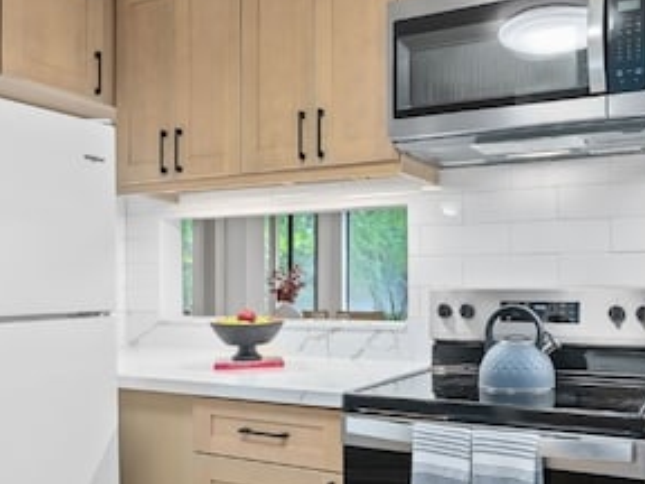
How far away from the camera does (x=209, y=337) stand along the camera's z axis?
118 inches

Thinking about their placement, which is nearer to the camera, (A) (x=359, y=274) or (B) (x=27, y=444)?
(B) (x=27, y=444)

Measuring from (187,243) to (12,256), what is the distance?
1331 mm

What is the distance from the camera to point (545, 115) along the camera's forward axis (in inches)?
70.0

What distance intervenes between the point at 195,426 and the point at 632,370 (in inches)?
51.4

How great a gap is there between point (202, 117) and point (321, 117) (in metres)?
0.52

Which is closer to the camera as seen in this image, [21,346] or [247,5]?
[21,346]

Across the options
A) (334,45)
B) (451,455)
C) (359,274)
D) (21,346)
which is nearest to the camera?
(451,455)

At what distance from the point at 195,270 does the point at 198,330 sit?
0.29 metres

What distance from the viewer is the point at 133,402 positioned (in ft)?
7.50

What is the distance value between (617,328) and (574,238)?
1.03 feet

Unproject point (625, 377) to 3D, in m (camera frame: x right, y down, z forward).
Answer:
(0.90, 0.40, 1.93)

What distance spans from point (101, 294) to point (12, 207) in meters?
0.35

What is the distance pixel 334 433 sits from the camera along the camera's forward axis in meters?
1.84

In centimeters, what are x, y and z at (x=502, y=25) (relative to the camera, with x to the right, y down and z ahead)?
(50, -59, 187)

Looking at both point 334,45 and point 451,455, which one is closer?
point 451,455

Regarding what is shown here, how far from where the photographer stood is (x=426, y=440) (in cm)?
162

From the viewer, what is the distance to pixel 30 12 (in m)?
2.61

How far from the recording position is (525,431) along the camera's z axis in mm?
1501

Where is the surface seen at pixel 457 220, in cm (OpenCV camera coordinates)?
(47, -7, 233)

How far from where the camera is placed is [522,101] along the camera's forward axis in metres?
1.82

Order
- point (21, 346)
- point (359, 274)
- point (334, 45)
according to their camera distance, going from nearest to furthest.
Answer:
point (21, 346), point (334, 45), point (359, 274)

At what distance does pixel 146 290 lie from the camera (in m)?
3.14
